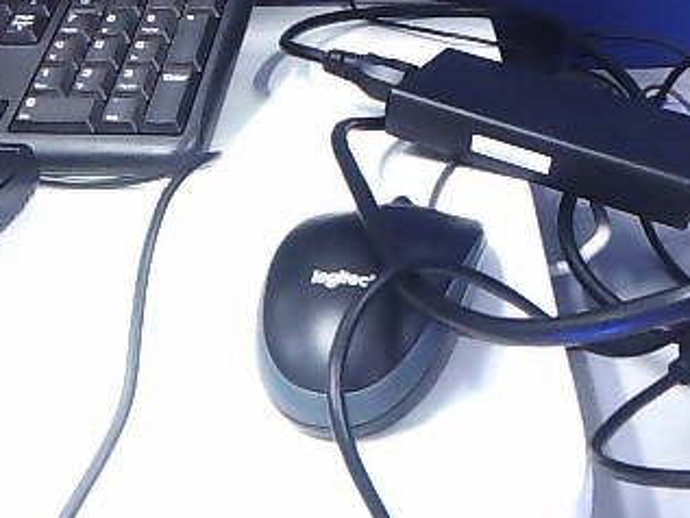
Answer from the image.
Query: What's the distance to the point at (479, 360) from the camera position, in inches?
Result: ~11.4 inches
Query: What's the distance to the point at (553, 66) from the camera position, in inches?
Result: ~21.9 inches
Query: What's the distance to the point at (173, 255) from the camera position, in inches?
Result: ~13.9 inches
Query: What's the distance to the point at (345, 96) from the camera position, in inches?
Result: ~18.5 inches
Query: What's the distance to the point at (14, 59) from the camera position, in inches?
Result: ~17.9 inches
